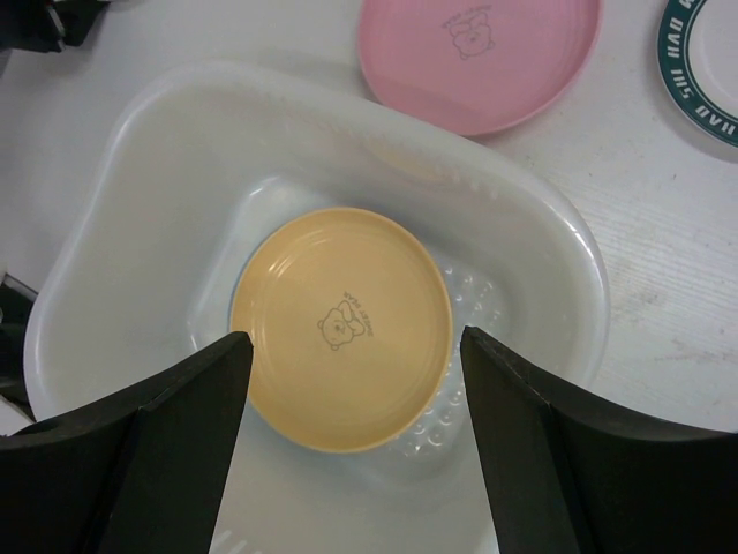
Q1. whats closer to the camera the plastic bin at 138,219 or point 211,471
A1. Point 211,471 is nearer.

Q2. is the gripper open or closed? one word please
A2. open

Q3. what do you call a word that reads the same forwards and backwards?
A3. it's called a palindrome.

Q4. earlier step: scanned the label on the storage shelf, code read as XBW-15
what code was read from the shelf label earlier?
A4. XBW-15

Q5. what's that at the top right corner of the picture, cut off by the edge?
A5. a white plate with a green rim

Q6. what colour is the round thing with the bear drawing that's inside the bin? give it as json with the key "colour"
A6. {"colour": "yellow"}

